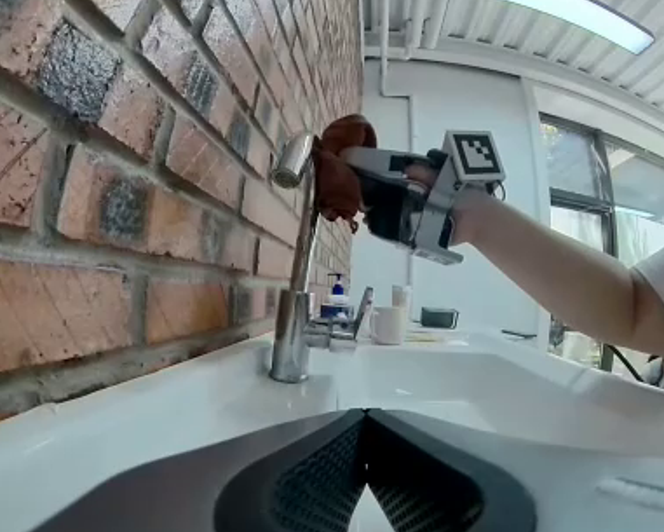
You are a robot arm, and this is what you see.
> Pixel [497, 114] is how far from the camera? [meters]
1.552 m
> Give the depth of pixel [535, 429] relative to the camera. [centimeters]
29.4 cm
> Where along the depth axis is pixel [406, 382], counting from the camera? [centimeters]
48.6 cm
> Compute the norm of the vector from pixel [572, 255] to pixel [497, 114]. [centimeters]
196.8 cm
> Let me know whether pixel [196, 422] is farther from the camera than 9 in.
no
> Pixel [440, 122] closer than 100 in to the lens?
yes
